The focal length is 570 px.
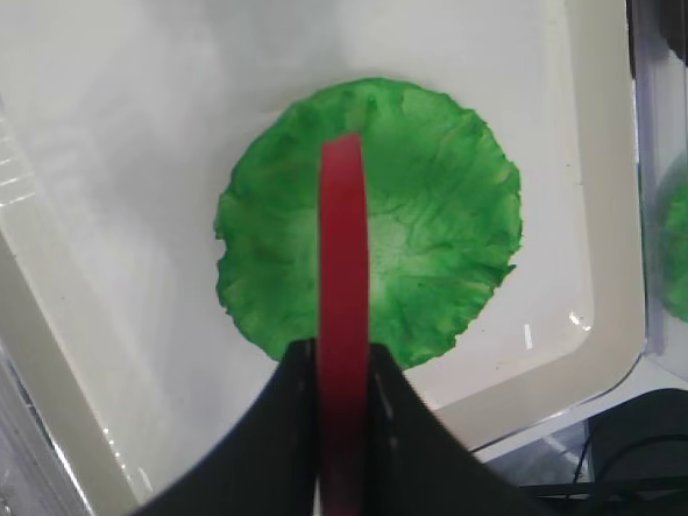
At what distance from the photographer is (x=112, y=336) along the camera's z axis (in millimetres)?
224

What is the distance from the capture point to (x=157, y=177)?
208 mm

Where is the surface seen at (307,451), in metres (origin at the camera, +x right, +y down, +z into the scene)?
(-0.006, 0.030, 0.090)

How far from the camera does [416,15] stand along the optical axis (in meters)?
0.213

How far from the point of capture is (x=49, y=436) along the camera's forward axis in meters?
0.229

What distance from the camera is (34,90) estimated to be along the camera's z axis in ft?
0.618

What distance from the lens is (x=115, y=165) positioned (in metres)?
0.203

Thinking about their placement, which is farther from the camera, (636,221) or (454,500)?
(636,221)

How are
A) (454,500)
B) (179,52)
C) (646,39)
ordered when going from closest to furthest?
(454,500)
(179,52)
(646,39)

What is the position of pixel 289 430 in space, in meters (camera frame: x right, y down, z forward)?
(-0.008, 0.025, 0.084)

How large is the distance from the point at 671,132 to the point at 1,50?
264 millimetres

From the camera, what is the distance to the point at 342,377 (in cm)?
9.3

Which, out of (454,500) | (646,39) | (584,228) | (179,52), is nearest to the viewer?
(454,500)

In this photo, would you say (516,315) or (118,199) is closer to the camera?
(118,199)

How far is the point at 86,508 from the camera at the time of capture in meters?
0.244

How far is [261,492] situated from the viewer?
2.69 inches

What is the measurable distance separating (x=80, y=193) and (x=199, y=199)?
41 millimetres

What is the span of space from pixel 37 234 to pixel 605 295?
0.249 m

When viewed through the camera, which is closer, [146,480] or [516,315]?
[146,480]

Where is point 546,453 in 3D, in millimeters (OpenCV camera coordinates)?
(189, 182, 549)

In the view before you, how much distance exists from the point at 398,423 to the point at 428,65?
0.559 feet

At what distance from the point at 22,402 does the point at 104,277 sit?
2.31 inches

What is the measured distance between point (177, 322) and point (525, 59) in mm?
176
